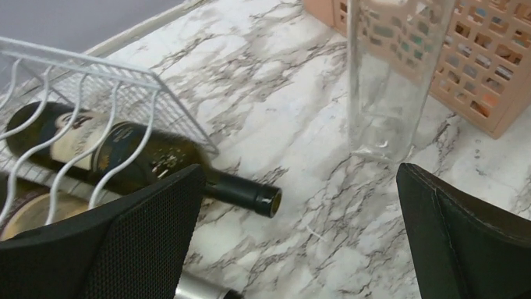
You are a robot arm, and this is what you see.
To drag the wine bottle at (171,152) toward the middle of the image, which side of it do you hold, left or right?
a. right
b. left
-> a. right
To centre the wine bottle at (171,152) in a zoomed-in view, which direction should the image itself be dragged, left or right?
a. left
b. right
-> b. right
